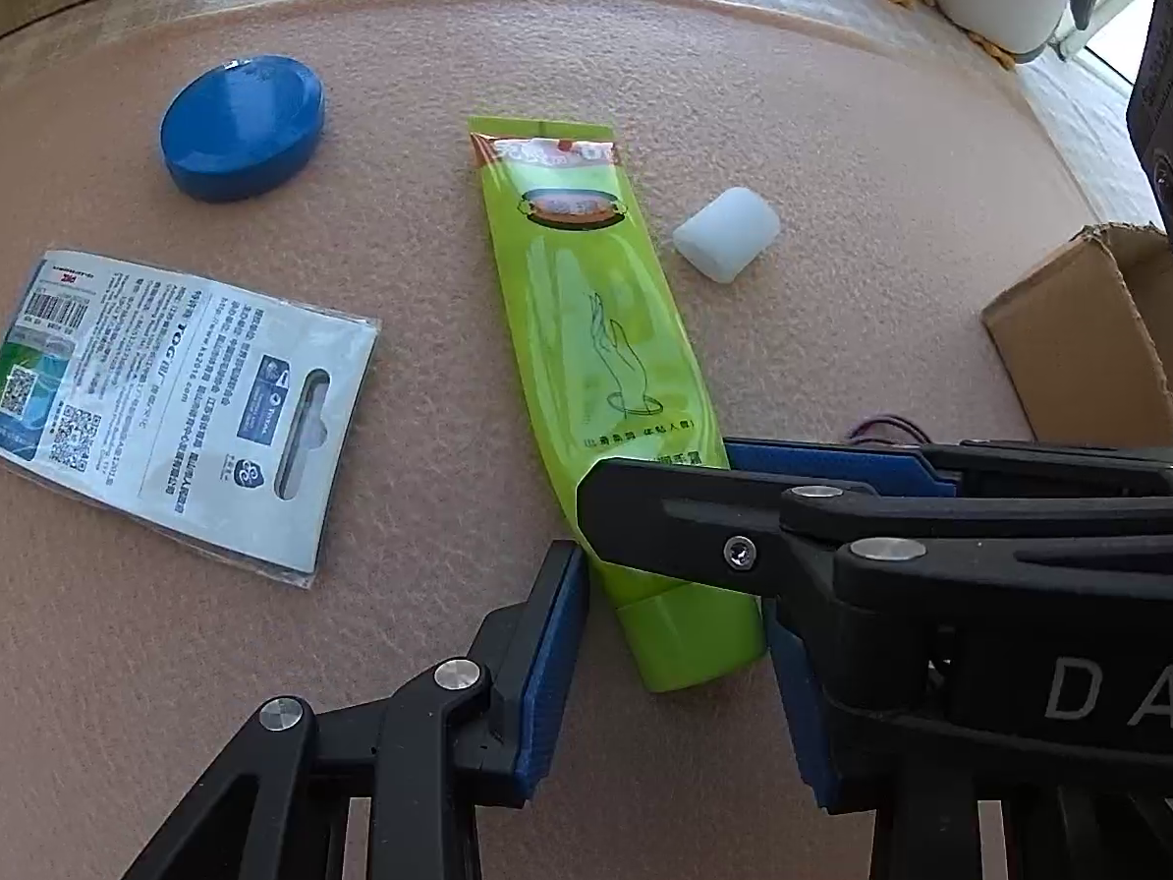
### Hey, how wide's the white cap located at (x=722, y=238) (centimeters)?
roughly 2.1 cm

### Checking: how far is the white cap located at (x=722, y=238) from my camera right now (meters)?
Maybe 0.168 m.

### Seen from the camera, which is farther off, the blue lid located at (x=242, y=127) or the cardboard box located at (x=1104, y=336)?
I think the cardboard box.

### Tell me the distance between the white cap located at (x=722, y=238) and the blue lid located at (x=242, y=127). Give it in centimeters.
Just about 13.9 cm.

